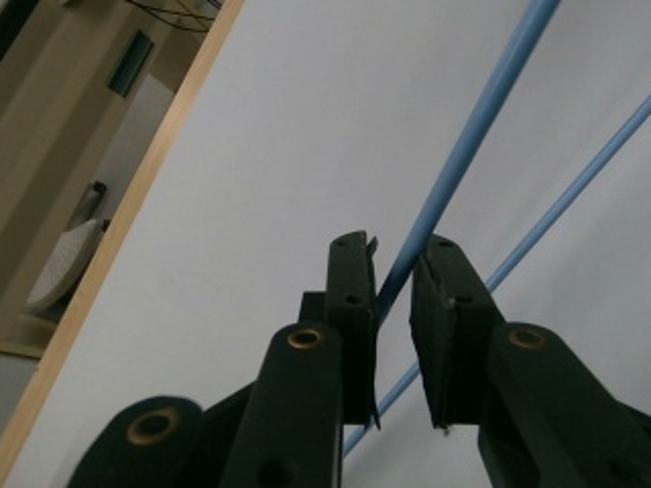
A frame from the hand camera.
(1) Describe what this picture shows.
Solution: Black gripper jaws are around a thin blue rod, with another blue line behind it against a white surface and part of a room visible at the left.
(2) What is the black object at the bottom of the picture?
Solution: A robot gripper
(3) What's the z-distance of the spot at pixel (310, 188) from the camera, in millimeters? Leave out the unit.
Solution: 276
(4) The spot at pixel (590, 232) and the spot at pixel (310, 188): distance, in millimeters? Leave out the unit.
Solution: 160
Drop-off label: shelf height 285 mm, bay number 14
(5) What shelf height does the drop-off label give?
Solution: 285 mm
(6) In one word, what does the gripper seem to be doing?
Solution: Grasping
